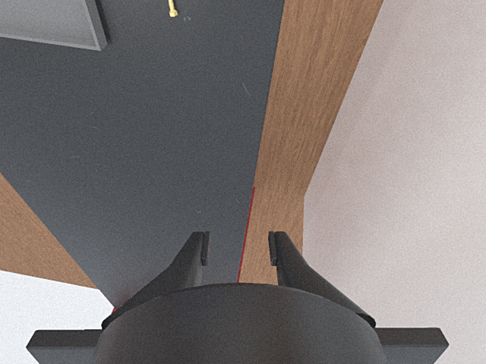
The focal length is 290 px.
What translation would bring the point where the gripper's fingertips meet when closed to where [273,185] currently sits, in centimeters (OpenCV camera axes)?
(19.8, -0.2, 174.2)

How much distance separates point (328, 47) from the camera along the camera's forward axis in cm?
117.6

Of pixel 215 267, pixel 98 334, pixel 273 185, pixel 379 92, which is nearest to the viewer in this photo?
pixel 98 334

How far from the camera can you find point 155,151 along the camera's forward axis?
490mm

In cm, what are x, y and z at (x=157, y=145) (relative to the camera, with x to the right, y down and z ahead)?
(-14.3, -6.2, 47.8)

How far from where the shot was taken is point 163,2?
0.31 metres

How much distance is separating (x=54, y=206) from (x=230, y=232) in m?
0.44

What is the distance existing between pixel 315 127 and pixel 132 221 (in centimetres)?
108.6

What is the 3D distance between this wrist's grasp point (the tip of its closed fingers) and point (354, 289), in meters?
0.82

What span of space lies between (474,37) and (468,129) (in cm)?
17.3

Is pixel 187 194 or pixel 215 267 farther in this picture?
pixel 215 267

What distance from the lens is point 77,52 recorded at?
0.37m

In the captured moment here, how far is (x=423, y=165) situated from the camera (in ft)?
1.97

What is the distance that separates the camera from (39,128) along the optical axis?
49.4 centimetres

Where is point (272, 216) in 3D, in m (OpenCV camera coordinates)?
(0.219, 0.265, 2.149)

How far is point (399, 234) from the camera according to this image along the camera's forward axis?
643 mm

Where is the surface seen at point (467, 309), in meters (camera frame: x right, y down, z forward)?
(0.331, 0.189, 0.422)

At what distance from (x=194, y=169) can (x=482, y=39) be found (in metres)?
0.54

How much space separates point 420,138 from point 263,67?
463 mm

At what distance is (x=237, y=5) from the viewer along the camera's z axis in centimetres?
30.2

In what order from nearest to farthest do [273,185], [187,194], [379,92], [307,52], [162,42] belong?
[162,42] < [187,194] < [379,92] < [307,52] < [273,185]

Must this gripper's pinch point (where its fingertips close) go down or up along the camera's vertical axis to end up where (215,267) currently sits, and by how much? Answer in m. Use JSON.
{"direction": "down", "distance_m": 0.221}

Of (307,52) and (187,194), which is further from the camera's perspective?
(307,52)

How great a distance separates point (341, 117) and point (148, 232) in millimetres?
1009

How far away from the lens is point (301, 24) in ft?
3.70

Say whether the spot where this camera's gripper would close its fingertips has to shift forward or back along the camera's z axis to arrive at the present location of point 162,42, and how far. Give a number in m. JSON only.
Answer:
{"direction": "forward", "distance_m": 0.212}

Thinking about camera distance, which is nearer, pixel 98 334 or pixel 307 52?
pixel 98 334
